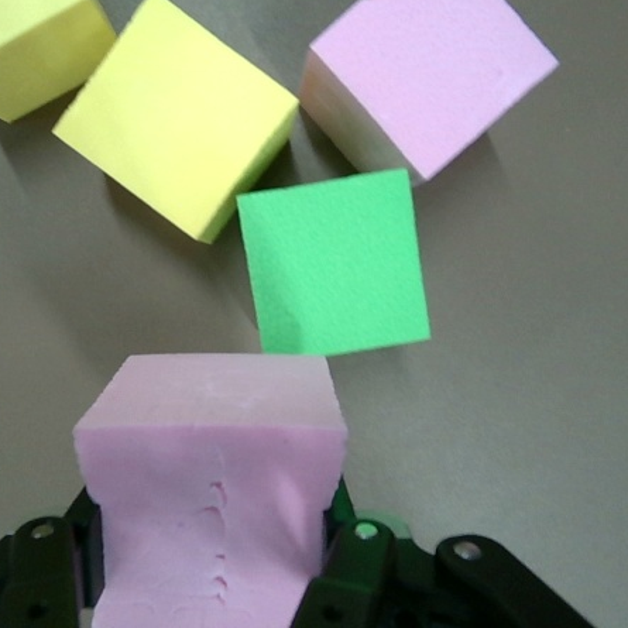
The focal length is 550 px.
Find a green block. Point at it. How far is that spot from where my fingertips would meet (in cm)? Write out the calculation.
Where the fingertips would meet: at (220, 502), depth: about 16.4 cm
Green block: at (332, 247), depth: about 18.9 cm
Ahead = object depth - fingertip depth = 18.9 - 16.4 = 2.5 cm
Right of the fingertips: about 3.7 cm
Down from the fingertips: about -7.9 cm
Straight-line distance = sqrt(ahead^2 + right^2 + down^2) = sqrt(2.5^2 + 3.7^2 + (-7.9)^2) = 9.1 cm
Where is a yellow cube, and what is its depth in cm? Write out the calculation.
Location: (179, 119)
Edges: (128, 188), (231, 49)
Apparent size = sqrt((231 - 128)^2 + (188 - 49)^2) = 173 px
True size: about 5.8 cm
Distance from the camera = focal length * true size / apparent size = 550 * 5.8 / 173 = 18.4 cm
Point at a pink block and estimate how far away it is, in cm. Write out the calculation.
Location: (210, 455)
Edges: (88, 491), (333, 491)
Apparent size = 333 - 88 = 245 px
True size: about 5.7 cm
Distance from the camera = focal length * true size / apparent size = 550 * 5.7 / 245 = 12.8 cm
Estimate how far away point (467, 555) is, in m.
0.105
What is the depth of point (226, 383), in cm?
14.3
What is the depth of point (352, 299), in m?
0.191
